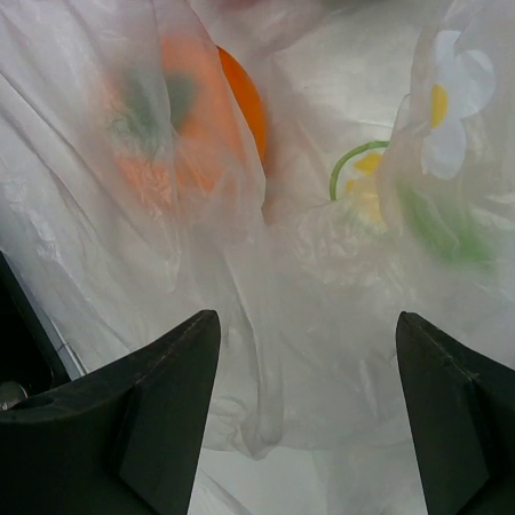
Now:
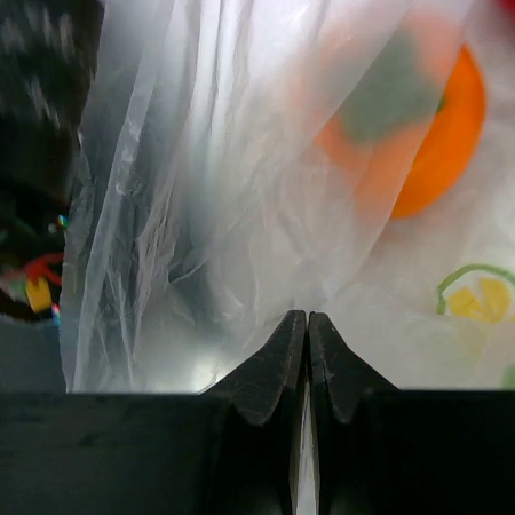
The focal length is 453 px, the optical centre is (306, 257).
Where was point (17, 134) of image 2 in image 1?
moved
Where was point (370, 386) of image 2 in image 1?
on the gripper
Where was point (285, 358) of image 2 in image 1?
on the gripper
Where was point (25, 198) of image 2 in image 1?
moved
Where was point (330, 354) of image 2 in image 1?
on the gripper
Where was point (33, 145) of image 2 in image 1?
moved
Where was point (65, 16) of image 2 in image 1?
out of view
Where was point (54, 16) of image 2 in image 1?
moved
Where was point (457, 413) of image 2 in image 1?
on the gripper
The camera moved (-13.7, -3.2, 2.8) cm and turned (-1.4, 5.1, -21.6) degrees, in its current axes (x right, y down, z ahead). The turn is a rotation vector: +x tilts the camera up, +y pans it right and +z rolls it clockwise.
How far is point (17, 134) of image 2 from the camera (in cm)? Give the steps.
Same point in image 1: it moved, so can't triangulate
Depth by eye: about 12.7 cm
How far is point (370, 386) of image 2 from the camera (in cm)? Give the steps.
Same point in image 1: it moves with the camera, so can't triangulate
Depth by eye: about 8.3 cm
